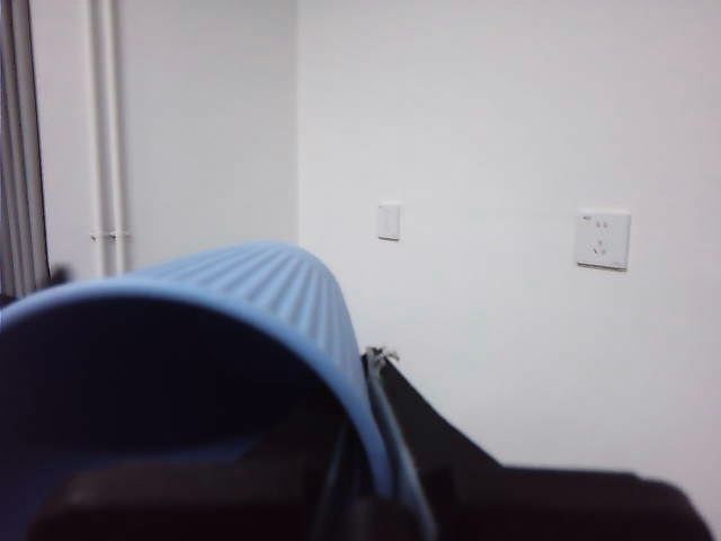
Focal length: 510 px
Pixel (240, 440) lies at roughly 16.4 centimeters from the camera.
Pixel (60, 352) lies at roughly 11.8 centimeters from the camera.
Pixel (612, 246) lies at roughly 83.0 centimeters from the camera.
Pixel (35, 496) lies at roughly 11.2 centimeters from the camera.
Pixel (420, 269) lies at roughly 112.6 centimeters from the camera.
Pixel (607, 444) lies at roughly 88.7 centimeters from the camera.
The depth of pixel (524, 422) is 100.1 centimeters.
